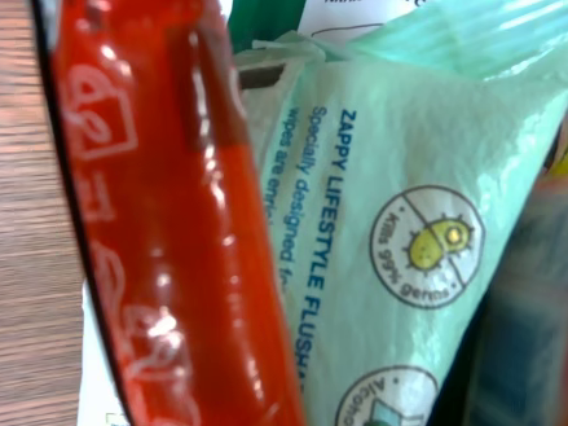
> What distance separates the point at (1, 56) from the camera?
[1] 25.5 centimetres [2] 13.5 centimetres [3] 90.7 centimetres [4] 48.1 centimetres
[2]
> distance from camera to the point at (66, 378)?
[1] 56.0 centimetres [2] 28.3 centimetres [3] 14.3 centimetres
[3]
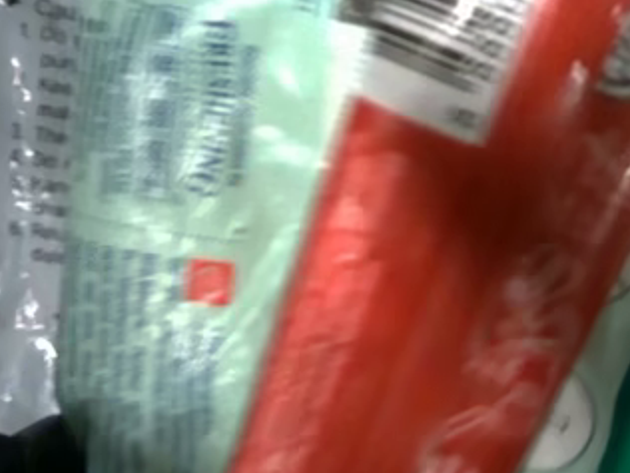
> What distance separates the point at (421, 232) from the camera?
[1] 3.1 centimetres [2] 6.4 centimetres [3] 1.5 centimetres [4] 13.5 centimetres
[2]
> distance from camera to the point at (290, 278)?
[1] 3.3 centimetres [2] 7.1 centimetres
[2]
